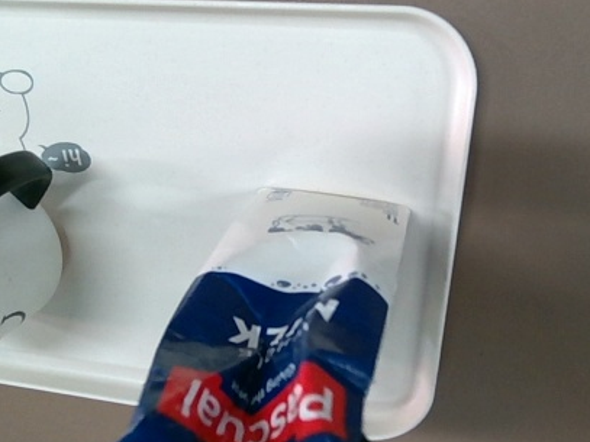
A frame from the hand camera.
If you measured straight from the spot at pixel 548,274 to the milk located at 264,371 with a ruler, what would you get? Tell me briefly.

186 mm or so.

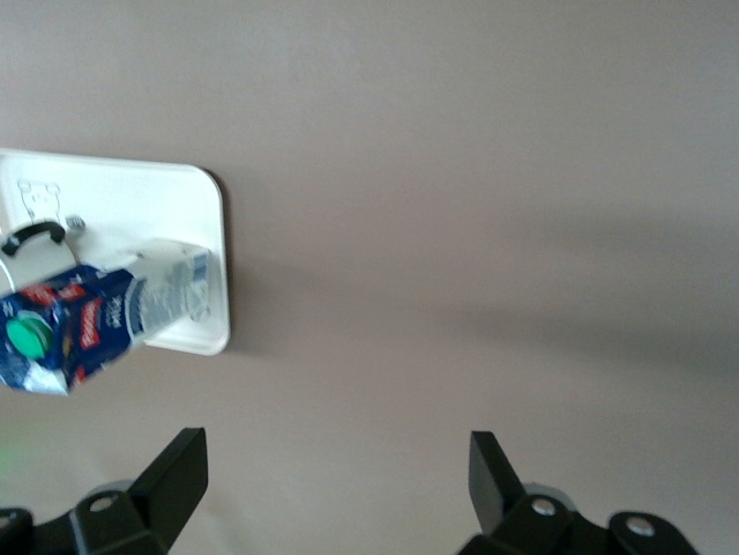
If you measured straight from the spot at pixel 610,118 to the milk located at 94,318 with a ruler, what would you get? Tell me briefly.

450 mm or so.

